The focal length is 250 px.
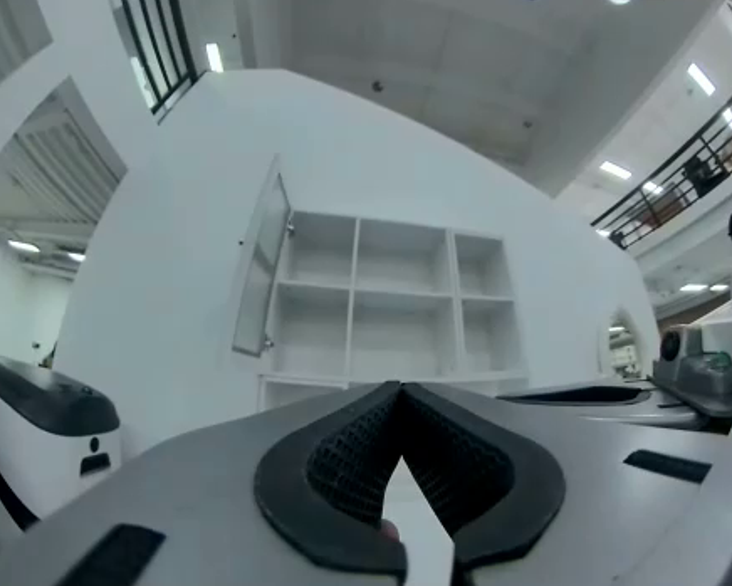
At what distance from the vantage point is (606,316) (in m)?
1.30

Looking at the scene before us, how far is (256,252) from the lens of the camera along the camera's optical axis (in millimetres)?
690

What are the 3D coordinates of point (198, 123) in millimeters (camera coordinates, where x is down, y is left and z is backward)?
(-1190, 1267, -1455)

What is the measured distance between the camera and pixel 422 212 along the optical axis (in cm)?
137.2

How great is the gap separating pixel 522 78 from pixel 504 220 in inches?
142.84

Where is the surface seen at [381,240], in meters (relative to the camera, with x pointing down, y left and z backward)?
(-0.238, -0.072, -1.140)

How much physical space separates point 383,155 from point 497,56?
338.9 centimetres

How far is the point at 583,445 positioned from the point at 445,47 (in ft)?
14.88

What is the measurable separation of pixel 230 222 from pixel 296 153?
2.003 feet

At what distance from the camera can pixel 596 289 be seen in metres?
1.37

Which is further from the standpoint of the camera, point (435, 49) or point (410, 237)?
point (435, 49)

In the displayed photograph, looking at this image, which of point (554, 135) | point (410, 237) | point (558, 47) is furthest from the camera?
point (554, 135)

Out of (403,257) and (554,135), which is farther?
(554,135)

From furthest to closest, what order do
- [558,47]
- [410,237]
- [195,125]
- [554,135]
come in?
1. [554,135]
2. [558,47]
3. [195,125]
4. [410,237]

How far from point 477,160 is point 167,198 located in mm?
2102

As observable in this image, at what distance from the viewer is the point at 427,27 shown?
92.07 inches

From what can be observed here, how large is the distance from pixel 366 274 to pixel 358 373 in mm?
445

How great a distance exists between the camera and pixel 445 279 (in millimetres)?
1031

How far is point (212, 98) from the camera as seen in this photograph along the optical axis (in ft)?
5.18

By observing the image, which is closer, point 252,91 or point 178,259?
point 178,259

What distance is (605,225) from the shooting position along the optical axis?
10.039 ft

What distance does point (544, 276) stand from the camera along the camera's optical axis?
1.33m

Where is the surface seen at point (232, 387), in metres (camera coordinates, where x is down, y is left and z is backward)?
(0.373, 0.521, -0.935)
